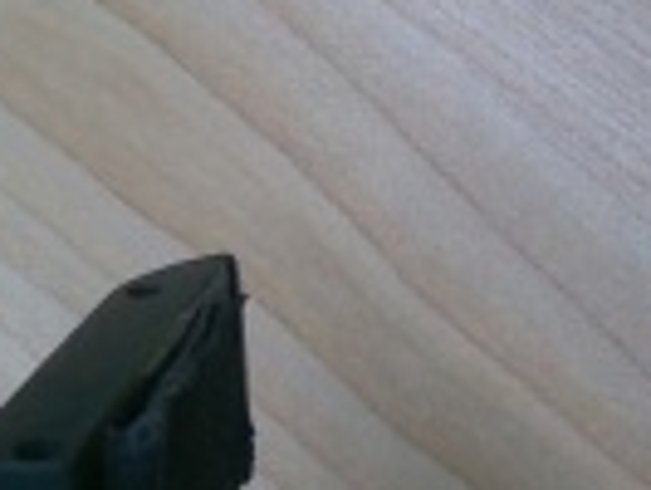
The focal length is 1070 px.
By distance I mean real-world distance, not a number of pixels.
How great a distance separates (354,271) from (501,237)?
19 mm

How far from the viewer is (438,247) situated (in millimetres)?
132

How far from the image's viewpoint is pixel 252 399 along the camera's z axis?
5.13 inches

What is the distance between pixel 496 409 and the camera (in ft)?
0.404

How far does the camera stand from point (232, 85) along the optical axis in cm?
14.6

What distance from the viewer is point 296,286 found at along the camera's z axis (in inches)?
5.28

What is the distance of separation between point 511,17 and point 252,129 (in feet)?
0.123

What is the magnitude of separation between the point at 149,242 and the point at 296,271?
0.020 meters

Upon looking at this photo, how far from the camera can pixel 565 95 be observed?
0.444 ft

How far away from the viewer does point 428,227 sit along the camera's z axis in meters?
0.133

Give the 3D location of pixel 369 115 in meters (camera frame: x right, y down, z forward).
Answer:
(0.006, -0.017, 0.140)

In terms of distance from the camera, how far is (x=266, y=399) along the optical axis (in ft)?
0.426

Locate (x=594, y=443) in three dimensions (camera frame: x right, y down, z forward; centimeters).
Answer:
(3.1, 2.3, 11.9)

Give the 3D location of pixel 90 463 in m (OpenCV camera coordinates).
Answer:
(-0.014, 0.014, 0.069)

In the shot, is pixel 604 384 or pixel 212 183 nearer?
pixel 604 384

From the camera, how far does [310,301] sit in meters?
0.133

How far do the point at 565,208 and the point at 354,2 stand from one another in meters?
0.042

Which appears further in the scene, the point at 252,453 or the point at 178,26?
the point at 178,26

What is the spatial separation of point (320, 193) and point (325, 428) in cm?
3.0

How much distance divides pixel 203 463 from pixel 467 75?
0.072 metres

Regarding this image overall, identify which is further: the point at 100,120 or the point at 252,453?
the point at 100,120
